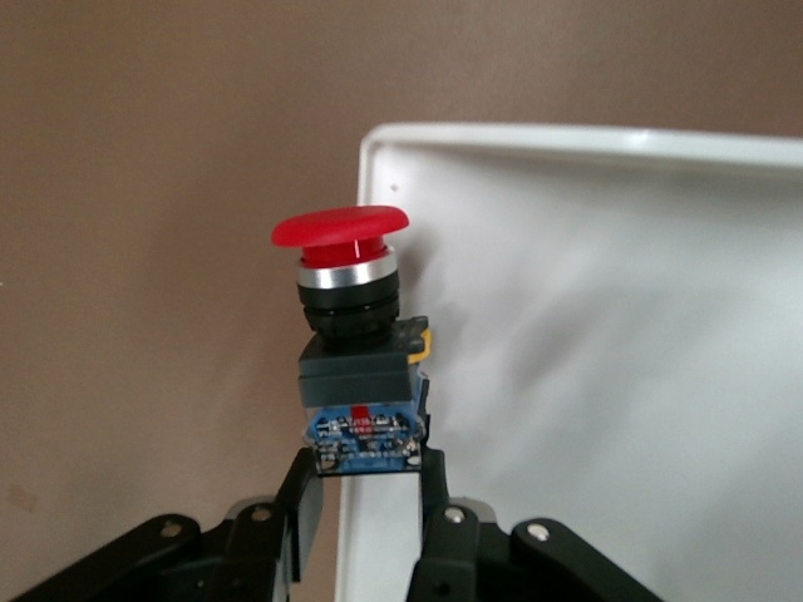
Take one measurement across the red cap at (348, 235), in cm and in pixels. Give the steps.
Actual size: about 3.8 cm
Edges: (280, 246), (403, 227)
Size in pixels = sqrt((403 - 280)^2 + (246 - 227)^2) = 124 px
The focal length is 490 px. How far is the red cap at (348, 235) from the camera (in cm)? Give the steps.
Distance from the camera = focal length * actual size / size in pixels = 490 * 3.8 / 124 = 15.0 cm
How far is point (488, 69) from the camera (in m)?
0.287
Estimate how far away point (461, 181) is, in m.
0.223
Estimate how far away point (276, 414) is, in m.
0.380
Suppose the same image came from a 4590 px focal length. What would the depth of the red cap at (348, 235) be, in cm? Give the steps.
Distance from the camera = focal length * actual size / size in pixels = 4590 * 3.8 / 124 = 140.7 cm
